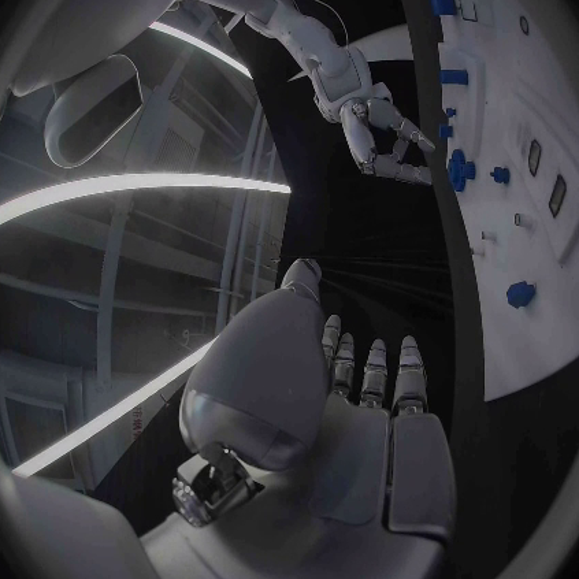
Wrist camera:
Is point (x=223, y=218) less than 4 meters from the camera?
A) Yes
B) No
A
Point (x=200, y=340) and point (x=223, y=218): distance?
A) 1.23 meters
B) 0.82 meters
A
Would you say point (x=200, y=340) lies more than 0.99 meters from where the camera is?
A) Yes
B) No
A
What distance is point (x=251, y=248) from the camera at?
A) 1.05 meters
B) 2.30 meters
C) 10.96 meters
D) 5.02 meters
B
